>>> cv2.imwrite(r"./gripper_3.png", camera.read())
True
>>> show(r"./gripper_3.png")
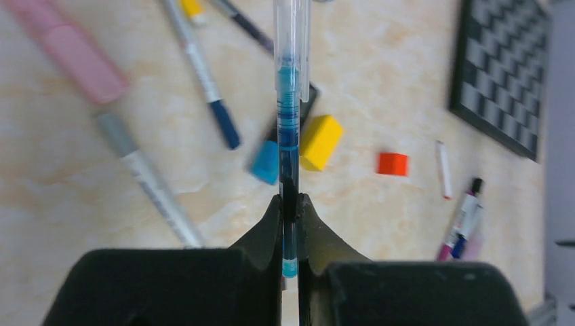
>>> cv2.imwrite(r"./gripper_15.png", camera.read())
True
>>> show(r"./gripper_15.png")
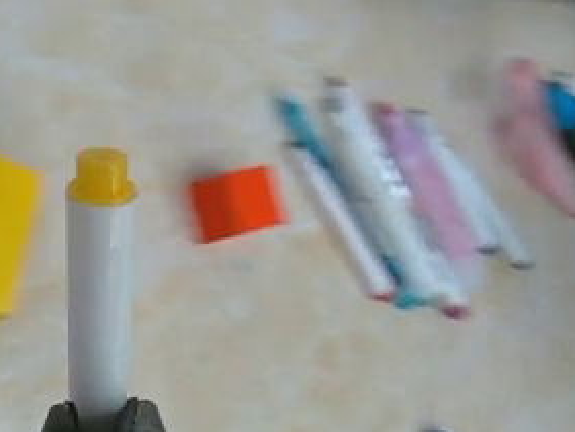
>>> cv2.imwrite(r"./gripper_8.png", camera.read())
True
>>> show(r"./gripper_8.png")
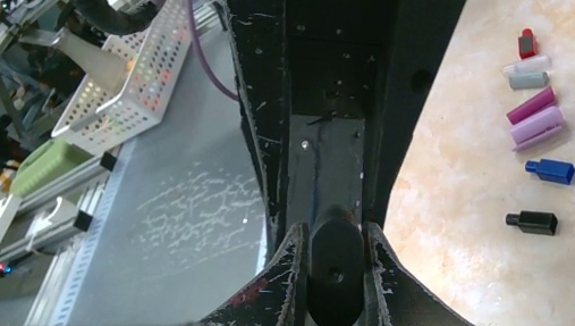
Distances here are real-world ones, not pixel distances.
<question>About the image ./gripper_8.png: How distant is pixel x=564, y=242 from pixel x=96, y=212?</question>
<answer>about 28.1 inches</answer>
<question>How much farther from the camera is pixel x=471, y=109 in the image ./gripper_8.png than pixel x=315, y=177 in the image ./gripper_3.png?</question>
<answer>5.1 inches</answer>
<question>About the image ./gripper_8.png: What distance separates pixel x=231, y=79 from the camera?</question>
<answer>about 30.8 inches</answer>
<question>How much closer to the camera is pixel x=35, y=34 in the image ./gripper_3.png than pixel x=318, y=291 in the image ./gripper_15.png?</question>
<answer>8.8 inches</answer>
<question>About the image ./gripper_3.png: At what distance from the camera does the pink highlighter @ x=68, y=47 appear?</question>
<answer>about 7.1 inches</answer>
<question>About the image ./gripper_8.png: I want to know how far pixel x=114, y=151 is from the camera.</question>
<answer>about 36.5 inches</answer>
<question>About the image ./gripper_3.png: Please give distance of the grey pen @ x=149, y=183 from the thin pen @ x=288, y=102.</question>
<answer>about 5.6 inches</answer>
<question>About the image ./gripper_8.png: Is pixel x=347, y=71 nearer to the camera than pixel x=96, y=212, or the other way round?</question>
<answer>pixel x=347, y=71</answer>
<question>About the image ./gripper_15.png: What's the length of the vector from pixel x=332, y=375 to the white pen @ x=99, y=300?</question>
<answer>about 11.3 inches</answer>
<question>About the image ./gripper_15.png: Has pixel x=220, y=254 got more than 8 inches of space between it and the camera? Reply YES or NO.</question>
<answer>YES</answer>
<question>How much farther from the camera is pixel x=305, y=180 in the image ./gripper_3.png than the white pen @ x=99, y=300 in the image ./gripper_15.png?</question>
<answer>6.8 inches</answer>
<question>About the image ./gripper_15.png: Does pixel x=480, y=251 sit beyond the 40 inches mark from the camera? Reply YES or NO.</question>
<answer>NO</answer>
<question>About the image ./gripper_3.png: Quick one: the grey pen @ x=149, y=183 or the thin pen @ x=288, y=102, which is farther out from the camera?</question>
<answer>the grey pen</answer>
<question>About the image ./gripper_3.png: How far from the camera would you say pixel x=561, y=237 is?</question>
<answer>about 26.4 inches</answer>
